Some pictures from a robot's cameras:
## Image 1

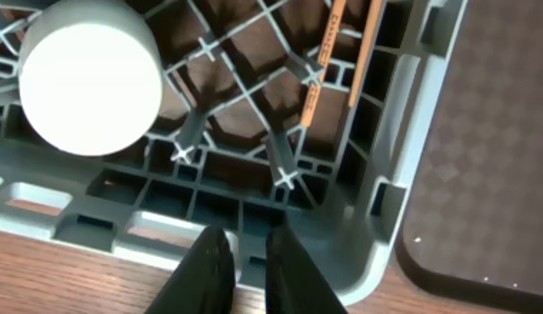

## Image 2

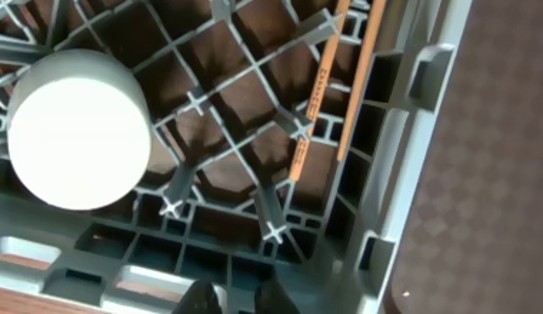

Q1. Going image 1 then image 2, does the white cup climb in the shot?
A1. no

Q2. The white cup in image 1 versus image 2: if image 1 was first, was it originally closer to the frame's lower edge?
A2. no

